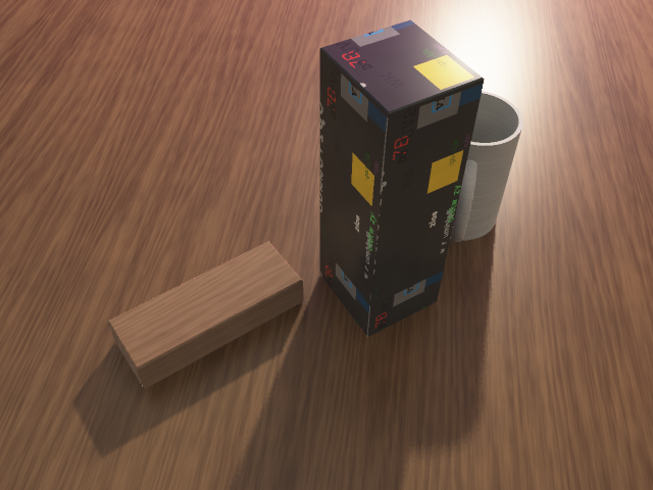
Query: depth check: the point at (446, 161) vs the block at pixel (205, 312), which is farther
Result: The block at pixel (205, 312)
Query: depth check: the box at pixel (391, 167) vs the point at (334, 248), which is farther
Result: The point at (334, 248)
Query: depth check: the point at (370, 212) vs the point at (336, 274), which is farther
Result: The point at (336, 274)
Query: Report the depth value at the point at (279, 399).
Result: 0.447 metres
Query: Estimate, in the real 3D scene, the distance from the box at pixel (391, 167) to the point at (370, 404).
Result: 0.168 metres
